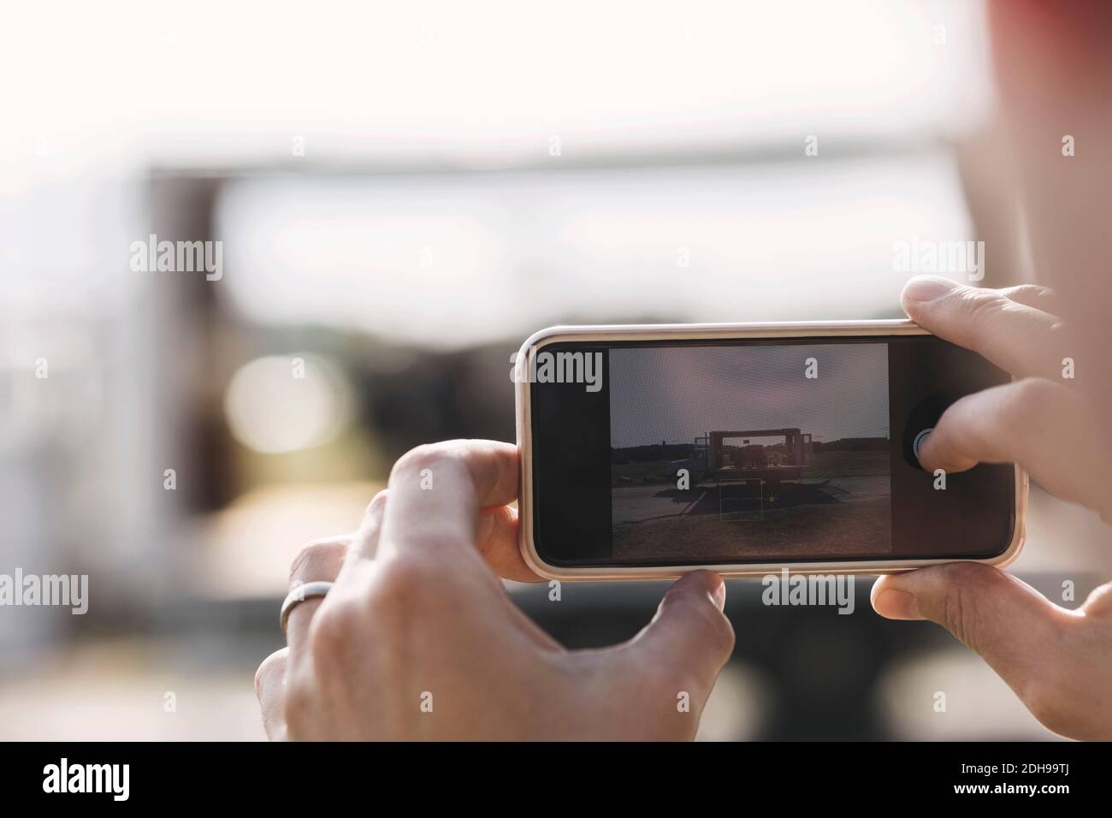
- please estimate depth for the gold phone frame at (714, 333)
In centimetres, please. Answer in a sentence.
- The z-distance from the camera to the gold phone frame at (714, 333) is 22.4 cm.
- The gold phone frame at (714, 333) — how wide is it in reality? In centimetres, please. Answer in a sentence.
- To fit around the gold phone frame at (714, 333), the fingers should spread 7.0 cm.
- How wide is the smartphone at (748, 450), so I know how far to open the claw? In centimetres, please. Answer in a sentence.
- Measured across, the smartphone at (748, 450) comes to 7.2 cm.
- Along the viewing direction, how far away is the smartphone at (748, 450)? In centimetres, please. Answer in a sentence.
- Relative to the camera, the smartphone at (748, 450) sits at a depth of 22.8 cm.
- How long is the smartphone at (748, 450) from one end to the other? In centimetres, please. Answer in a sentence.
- End to end, the smartphone at (748, 450) spans about 14.5 cm.
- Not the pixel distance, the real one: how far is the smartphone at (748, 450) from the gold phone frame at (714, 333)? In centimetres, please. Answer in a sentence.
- The real-world distance between the smartphone at (748, 450) and the gold phone frame at (714, 333) is approximately 3.5 cm.
